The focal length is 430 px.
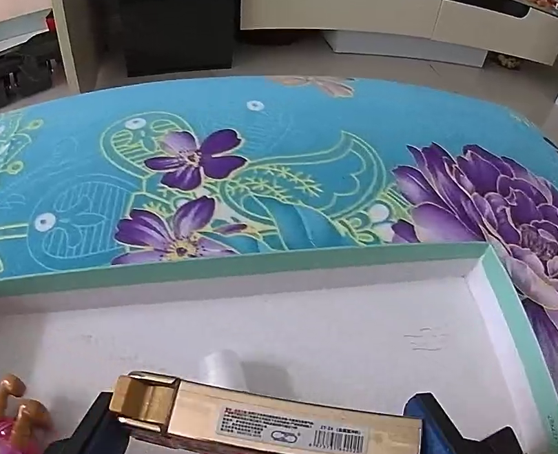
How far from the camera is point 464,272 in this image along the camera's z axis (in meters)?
0.236

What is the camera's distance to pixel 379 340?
0.685 ft

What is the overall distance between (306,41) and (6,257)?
55.56 inches

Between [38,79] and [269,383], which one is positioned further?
[38,79]

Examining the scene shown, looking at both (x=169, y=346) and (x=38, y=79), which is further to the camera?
(x=38, y=79)

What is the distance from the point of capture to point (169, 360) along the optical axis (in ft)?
0.635

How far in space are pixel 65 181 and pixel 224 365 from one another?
0.582ft

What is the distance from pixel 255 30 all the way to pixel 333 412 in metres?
1.391

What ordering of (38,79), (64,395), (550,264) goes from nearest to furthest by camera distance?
(64,395) < (550,264) < (38,79)

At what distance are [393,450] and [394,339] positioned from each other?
0.405 feet

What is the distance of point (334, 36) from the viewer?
4.394 feet

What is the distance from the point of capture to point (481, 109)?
1.248 ft

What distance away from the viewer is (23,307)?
0.197m

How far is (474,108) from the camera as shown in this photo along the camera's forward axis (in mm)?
378

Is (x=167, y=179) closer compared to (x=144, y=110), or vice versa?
(x=167, y=179)

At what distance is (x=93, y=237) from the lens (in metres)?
0.239

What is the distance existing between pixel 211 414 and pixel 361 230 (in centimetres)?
18.1

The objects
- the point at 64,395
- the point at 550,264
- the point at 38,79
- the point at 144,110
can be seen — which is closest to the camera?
the point at 64,395

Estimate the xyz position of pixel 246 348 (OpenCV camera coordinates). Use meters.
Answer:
(-0.016, 0.059, 0.201)

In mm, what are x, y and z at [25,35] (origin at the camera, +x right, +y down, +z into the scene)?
(-912, -746, 1248)

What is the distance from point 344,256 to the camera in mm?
213

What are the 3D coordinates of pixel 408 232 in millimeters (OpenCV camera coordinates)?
(82, 2, 260)

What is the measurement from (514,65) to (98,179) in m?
1.872
